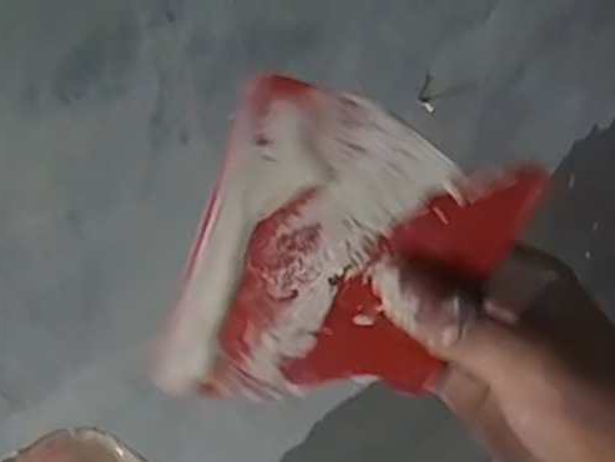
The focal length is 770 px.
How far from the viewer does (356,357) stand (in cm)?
29.2

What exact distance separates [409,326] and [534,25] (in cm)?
59.5

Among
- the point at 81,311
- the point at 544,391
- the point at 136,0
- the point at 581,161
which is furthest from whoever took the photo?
the point at 581,161

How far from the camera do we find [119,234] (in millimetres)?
522

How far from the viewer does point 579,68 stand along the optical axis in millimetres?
858

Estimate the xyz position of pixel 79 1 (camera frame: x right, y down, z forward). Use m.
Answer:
(-0.126, -0.126, 0.418)

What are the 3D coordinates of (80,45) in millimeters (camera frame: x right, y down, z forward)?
(-130, -106, 434)

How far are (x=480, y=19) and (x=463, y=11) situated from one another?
3.6cm

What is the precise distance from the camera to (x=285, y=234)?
0.25 metres

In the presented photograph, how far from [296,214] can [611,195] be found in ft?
5.88

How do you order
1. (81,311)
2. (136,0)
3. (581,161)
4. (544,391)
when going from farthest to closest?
1. (581,161)
2. (81,311)
3. (136,0)
4. (544,391)

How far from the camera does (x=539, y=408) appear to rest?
26.6cm

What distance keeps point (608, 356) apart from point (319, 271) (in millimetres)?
114

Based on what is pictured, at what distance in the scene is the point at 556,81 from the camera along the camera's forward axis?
85.1 centimetres

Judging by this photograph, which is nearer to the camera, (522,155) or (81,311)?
(81,311)

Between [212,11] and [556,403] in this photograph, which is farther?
[212,11]

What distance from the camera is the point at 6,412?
0.55 m

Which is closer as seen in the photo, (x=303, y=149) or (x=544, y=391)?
(x=303, y=149)

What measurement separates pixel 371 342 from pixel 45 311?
31.5 centimetres

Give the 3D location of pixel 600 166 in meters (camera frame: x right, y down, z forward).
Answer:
(0.694, -0.152, 1.862)

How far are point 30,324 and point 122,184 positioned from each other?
0.394 ft

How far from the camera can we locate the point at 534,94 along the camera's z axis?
2.761ft

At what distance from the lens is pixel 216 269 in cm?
25.5
